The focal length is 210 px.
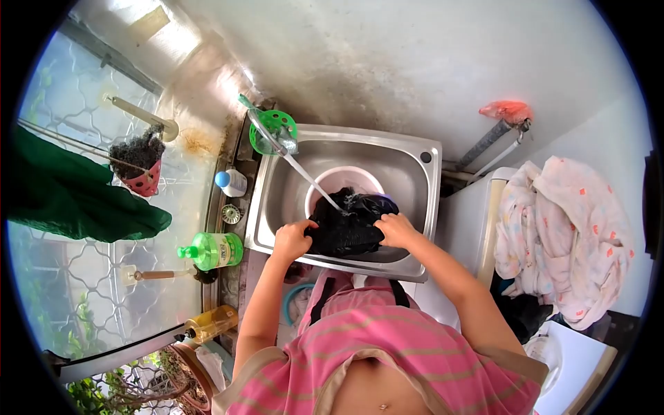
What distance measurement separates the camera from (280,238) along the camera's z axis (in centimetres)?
47.1

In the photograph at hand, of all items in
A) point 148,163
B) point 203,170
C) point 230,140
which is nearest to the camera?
point 148,163

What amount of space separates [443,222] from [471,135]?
0.443 metres

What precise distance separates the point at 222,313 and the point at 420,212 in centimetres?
81.4

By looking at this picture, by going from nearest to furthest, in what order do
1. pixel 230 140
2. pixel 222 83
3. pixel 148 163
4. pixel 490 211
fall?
pixel 148 163 → pixel 490 211 → pixel 222 83 → pixel 230 140

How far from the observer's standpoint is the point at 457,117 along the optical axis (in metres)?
0.714

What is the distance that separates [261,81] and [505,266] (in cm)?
97.2

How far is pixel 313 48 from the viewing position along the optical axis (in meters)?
0.488

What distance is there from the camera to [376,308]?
32.1cm

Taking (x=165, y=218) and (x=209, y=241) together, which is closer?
(x=165, y=218)

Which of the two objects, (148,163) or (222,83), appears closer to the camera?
(148,163)

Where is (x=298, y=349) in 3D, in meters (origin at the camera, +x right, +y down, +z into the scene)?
(-0.055, 0.229, 0.278)

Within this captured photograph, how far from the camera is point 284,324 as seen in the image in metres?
1.234

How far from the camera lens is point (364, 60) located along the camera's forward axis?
0.516 meters

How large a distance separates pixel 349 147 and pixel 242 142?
15.78 inches

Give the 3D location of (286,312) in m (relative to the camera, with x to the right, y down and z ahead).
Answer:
(-0.292, 0.679, 1.205)

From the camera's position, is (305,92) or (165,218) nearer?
(165,218)

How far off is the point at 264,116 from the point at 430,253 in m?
0.549

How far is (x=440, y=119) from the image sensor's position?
0.760 m

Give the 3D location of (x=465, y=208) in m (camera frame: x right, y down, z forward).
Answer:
(0.458, 0.012, 0.636)

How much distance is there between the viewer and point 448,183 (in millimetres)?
1207

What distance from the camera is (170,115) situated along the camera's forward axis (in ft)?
1.360

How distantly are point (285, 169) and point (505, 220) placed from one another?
0.729 meters
